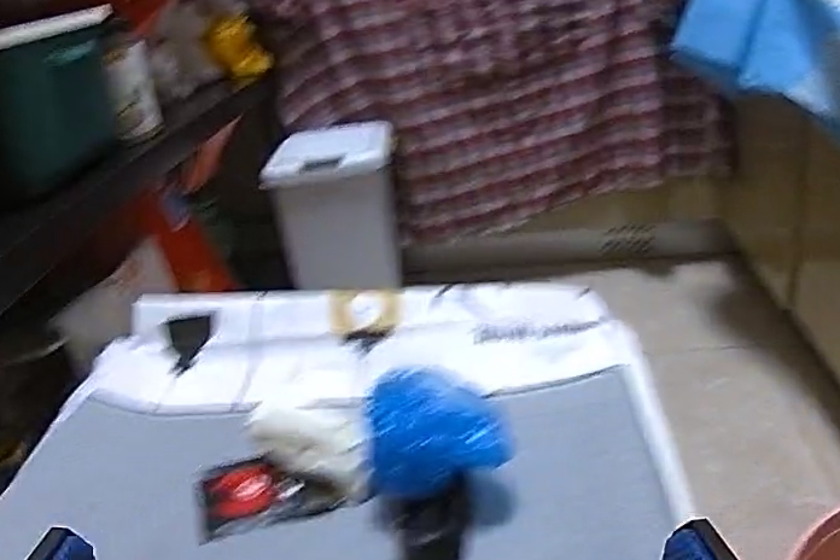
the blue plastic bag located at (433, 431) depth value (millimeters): 414
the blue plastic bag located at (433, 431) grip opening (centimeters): 7.8
